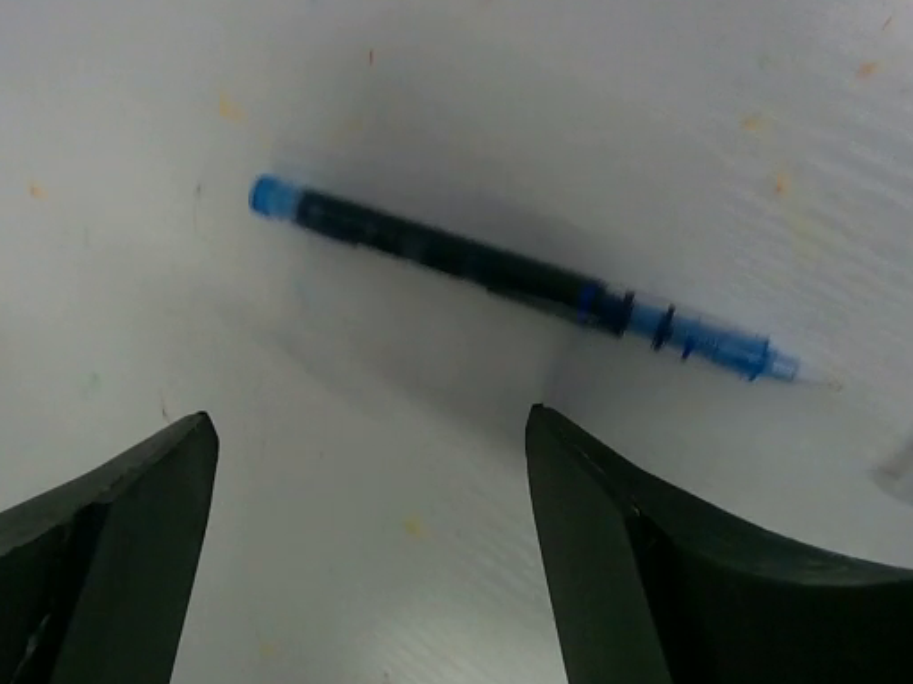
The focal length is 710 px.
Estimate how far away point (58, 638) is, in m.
0.081
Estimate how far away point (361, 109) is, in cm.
14.7
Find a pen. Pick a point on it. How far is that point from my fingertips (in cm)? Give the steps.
Where the fingertips would meet: pixel (369, 427), depth ≈ 14.9 cm
Pen: pixel (579, 299), depth ≈ 13.9 cm
Forward = object depth - fingertip depth = 13.9 - 14.9 = -1.0 cm
Right of the fingertips ≈ 4.2 cm
Down from the fingertips ≈ -2.6 cm
Distance = √(forward² + right² + down²) = √((-1.0)² + 4.2² + (-2.6)²) = 5.0 cm
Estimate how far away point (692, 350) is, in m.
0.135
